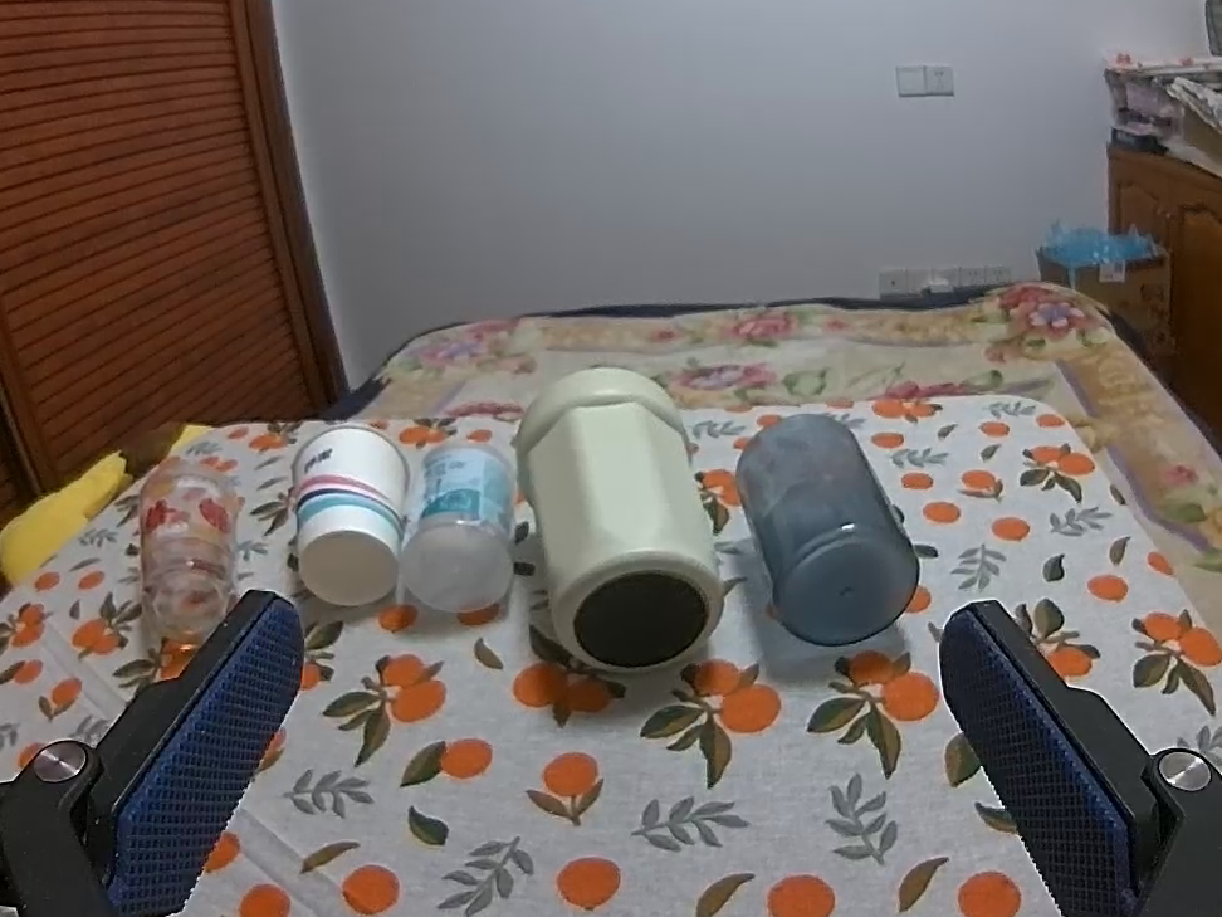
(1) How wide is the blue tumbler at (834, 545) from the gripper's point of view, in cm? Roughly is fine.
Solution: about 6cm
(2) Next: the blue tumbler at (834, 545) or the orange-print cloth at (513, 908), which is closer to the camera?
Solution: the orange-print cloth
